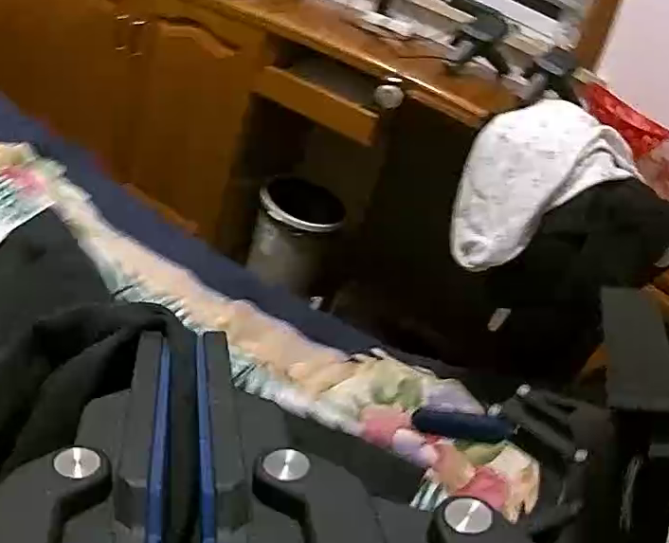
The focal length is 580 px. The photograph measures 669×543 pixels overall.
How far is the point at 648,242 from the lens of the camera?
2.006ft

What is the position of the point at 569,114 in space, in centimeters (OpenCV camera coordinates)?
(29.4, -17.7, 65.2)

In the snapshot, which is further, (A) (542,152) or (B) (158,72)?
(B) (158,72)

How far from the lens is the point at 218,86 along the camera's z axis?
1334 millimetres

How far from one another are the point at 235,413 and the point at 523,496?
619mm

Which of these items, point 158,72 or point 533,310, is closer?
point 533,310

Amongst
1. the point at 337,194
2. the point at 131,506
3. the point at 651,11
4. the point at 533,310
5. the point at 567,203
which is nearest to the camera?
the point at 131,506

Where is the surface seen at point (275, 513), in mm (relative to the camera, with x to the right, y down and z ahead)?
(-7, 33, 76)

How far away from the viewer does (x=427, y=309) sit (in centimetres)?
90.5

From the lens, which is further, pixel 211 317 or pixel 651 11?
pixel 651 11

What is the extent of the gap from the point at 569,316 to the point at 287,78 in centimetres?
84.3

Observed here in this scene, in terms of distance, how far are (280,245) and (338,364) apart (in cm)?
77.8

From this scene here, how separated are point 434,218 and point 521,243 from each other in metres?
0.17

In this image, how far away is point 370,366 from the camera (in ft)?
2.60

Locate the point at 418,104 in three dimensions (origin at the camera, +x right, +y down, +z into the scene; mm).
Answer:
(112, -205, 717)

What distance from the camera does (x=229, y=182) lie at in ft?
4.71

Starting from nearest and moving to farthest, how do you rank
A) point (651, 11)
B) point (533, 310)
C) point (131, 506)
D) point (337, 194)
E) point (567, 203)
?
point (131, 506), point (567, 203), point (533, 310), point (651, 11), point (337, 194)

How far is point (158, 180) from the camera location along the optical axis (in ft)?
4.98

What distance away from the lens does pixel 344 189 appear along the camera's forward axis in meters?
1.60

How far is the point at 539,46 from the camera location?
4.409 feet

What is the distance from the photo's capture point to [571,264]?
63.6cm

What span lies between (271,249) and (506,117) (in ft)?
3.11

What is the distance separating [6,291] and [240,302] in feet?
1.69
